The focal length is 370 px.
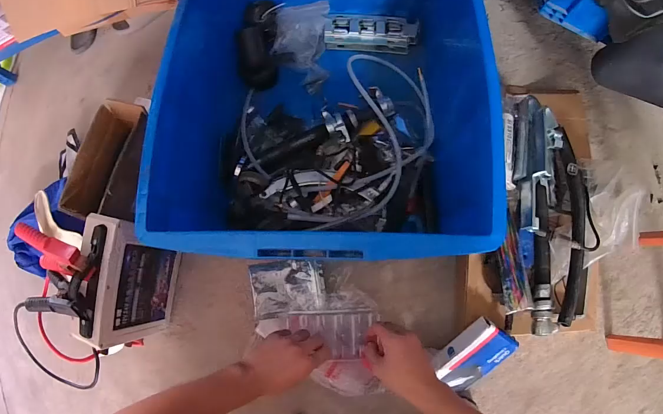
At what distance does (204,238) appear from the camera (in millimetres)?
370

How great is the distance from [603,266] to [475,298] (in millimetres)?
375

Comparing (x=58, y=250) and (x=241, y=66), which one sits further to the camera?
(x=241, y=66)

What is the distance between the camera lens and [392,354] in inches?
19.68

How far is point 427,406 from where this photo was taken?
43.6 centimetres

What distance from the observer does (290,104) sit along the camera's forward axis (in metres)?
0.698

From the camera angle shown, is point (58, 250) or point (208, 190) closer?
point (58, 250)

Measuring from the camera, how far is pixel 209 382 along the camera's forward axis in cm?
39.3

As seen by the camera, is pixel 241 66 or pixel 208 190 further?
pixel 241 66

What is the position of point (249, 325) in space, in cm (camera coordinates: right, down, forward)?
(-15.5, 21.9, 64.5)

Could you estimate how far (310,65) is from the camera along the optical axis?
70.3cm

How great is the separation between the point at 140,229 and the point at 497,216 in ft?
1.306

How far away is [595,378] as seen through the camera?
608mm

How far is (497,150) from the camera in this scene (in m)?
0.373

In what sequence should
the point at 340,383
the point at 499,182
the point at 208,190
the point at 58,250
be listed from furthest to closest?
the point at 340,383
the point at 208,190
the point at 58,250
the point at 499,182

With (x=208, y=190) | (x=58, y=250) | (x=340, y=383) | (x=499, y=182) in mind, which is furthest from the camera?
(x=340, y=383)

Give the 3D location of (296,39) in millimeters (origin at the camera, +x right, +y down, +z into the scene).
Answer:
(-75, -353, 704)

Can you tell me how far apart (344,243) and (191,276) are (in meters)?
0.425

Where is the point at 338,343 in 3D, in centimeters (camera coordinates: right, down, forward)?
(1.1, 23.5, 59.8)

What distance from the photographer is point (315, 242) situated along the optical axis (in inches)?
14.85

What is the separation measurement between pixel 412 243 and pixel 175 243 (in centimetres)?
25.3

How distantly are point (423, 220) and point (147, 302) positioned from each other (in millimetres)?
503

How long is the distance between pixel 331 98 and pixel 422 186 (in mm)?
253
